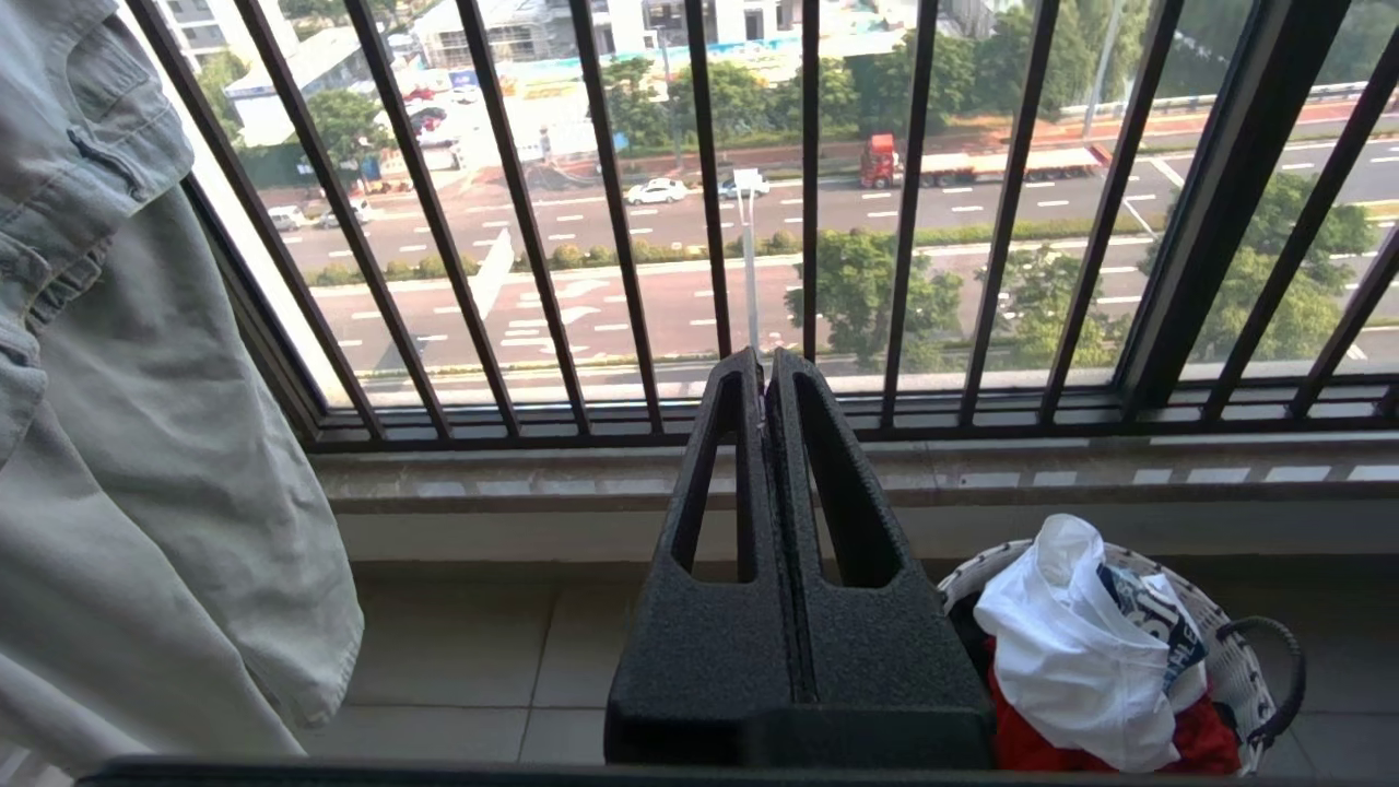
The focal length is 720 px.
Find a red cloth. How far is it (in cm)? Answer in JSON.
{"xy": [1202, 739], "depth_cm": 67.3}
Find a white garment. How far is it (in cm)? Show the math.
Location: (1080, 662)
Edges: (1016, 710), (1132, 624)
Span in pixels = √((1132 - 1016)² + (710 - 624)²) = 144 px
Physical span ≈ 13.8 cm
Distance from the camera = focal length · physical span / span in pixels = 720 · 13.8 / 144 = 69.0 cm
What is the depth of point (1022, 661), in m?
0.70
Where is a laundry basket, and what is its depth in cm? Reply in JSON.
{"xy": [1226, 684], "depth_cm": 72.2}
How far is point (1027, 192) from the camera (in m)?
0.87
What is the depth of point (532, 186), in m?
0.85
